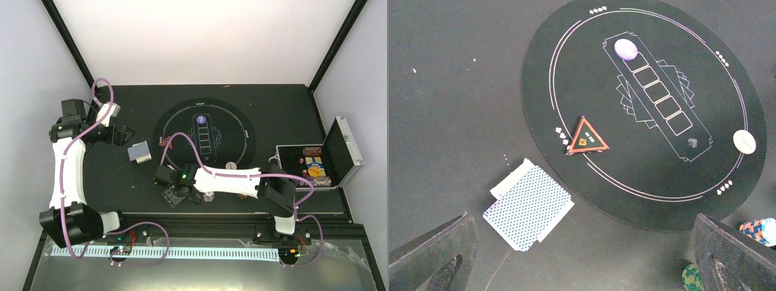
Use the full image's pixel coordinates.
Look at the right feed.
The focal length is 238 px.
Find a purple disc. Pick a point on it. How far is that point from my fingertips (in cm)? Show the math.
Where the fingertips would meet: at (584, 229), depth ≈ 9.6 cm
Purple disc: at (625, 49), depth ≈ 44.9 cm
Forward = object depth - fingertip depth = 44.9 - 9.6 = 35.3 cm
Right of the fingertips ≈ 7.9 cm
Down from the fingertips ≈ -21.8 cm
Straight-line distance = √(forward² + right² + down²) = √(35.3² + 7.9² + (-21.8)²) = 42.2 cm
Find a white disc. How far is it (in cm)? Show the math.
Location: (745, 141)
Edges: (739, 130), (750, 153)
Span in the image = √((750 - 739)² + (153 - 130)²) = 25 px
Physical span ≈ 4.8 cm
Depth = focal length × physical span / span in the image = 238 × 4.8 / 25 = 45.7 cm
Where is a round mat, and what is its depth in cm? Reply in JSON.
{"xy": [571, 73], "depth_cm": 40.8}
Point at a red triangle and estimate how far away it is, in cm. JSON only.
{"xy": [587, 136], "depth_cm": 36.5}
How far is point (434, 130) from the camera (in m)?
0.327
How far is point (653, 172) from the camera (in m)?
0.384
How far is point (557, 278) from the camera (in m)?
0.304
